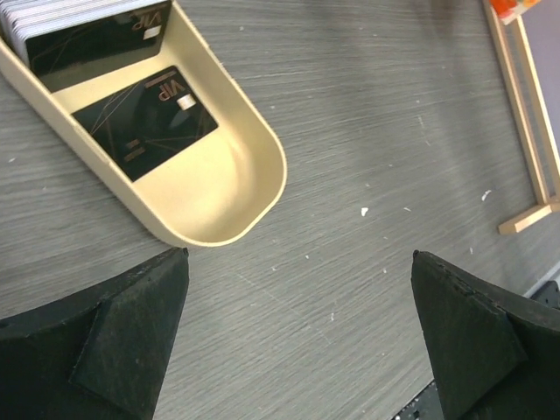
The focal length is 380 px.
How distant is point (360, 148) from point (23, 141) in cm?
27.3

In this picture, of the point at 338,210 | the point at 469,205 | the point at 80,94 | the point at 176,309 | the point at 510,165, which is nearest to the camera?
the point at 176,309

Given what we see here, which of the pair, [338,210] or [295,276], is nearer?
[295,276]

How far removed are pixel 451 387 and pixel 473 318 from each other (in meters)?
0.029

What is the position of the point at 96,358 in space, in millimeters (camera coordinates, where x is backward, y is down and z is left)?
(-87, 33, 41)

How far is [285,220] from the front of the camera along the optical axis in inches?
12.42

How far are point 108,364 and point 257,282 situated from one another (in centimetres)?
20.4

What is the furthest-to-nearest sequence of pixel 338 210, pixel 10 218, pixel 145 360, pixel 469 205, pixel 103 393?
pixel 469 205 → pixel 338 210 → pixel 10 218 → pixel 145 360 → pixel 103 393

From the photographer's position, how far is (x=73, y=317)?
0.084 metres

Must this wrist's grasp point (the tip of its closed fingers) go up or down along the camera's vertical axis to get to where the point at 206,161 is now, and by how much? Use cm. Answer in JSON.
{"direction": "up", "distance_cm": 5.4}

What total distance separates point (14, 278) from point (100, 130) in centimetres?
9.8

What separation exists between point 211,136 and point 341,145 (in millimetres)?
135

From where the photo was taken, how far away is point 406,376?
361 millimetres

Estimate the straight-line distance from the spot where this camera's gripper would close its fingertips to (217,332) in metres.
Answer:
0.149

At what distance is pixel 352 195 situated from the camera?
1.179 ft

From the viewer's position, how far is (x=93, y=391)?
0.085m

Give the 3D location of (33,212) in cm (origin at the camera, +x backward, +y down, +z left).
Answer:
(-22.6, 0.1, 14.1)

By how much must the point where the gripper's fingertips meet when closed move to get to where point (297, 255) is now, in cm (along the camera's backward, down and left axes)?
(-16.7, 2.0, -0.8)

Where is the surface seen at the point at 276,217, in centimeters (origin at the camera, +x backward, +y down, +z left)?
(-31.1, 0.6, 0.3)

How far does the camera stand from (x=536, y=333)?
67 mm

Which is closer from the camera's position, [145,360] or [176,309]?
[145,360]

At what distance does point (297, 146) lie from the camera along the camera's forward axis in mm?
334

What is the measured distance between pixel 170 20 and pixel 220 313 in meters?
0.201

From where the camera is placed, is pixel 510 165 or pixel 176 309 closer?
pixel 176 309

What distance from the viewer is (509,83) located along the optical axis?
1.837 feet

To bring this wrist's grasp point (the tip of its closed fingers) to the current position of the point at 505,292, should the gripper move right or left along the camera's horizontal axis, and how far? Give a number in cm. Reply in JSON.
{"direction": "right", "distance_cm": 5.1}

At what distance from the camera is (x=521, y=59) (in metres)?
0.535
